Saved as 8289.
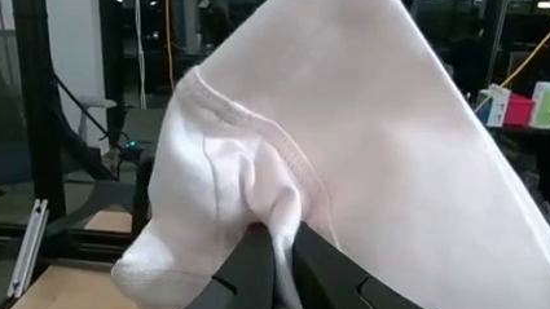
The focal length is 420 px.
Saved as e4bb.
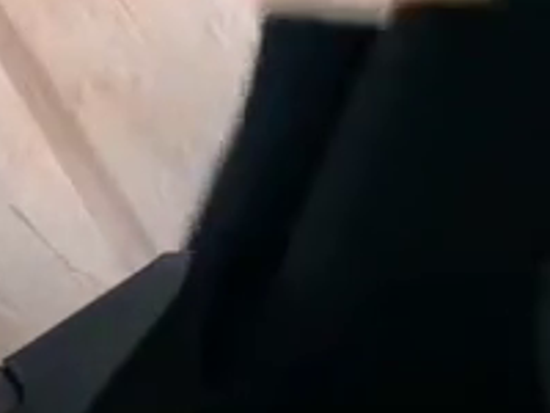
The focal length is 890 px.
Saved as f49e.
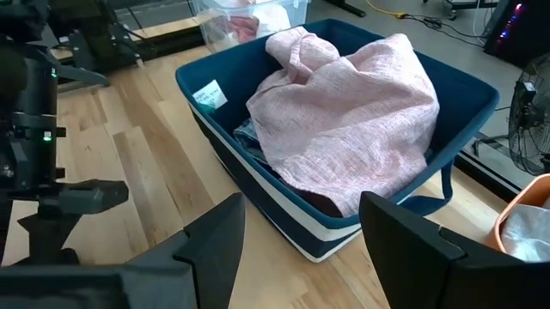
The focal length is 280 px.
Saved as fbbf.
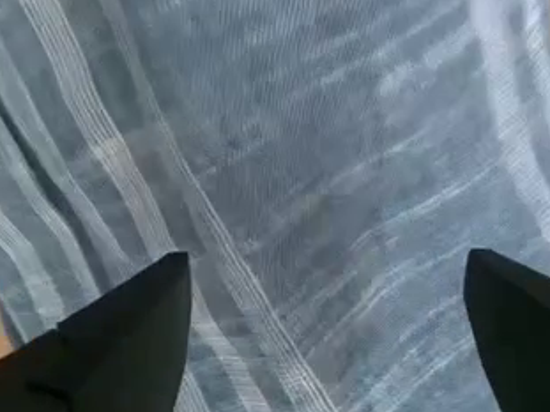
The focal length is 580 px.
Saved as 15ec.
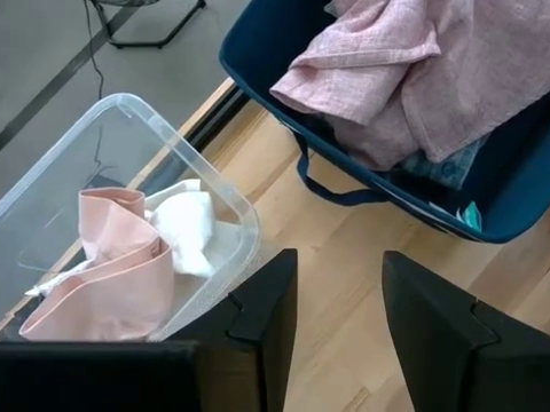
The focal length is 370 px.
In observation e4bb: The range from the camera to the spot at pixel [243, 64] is 163 mm.
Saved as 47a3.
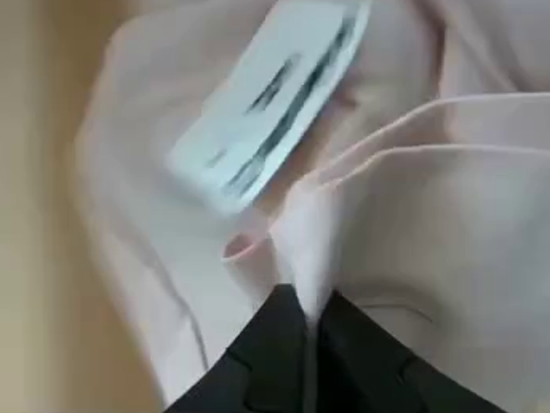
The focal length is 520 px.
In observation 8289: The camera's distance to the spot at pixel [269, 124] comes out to 130 mm.
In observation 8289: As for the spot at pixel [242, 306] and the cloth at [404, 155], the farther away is the cloth at [404, 155].
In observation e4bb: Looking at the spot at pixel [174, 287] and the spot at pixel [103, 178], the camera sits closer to the spot at pixel [174, 287].
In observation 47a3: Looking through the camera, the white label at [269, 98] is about 144 mm away.
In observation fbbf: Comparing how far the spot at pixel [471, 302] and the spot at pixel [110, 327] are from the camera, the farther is the spot at pixel [471, 302].
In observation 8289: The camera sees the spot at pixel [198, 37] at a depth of 3595 mm.
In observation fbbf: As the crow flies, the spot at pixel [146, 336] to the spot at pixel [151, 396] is 10 mm.
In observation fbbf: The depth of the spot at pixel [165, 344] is 88 mm.
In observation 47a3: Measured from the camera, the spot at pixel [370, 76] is 140 mm away.
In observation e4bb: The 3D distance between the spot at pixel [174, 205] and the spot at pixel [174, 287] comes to 58 mm.
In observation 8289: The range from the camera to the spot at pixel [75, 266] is 668 mm.
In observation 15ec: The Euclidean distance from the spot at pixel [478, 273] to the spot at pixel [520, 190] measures 104 mm.
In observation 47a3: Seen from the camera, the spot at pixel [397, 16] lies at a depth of 141 mm.
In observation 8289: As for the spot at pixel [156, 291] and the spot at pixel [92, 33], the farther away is the spot at pixel [92, 33].
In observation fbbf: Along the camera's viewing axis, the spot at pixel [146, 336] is 80 mm out.
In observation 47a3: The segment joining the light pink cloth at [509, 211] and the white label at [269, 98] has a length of 68 mm.
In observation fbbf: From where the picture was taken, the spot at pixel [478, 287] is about 99 mm away.
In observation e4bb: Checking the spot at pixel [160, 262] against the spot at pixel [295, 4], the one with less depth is the spot at pixel [160, 262].
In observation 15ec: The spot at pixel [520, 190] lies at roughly 277 mm from the camera.
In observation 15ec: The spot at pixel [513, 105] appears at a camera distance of 307 mm.
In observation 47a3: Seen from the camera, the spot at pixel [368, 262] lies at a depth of 126 mm.
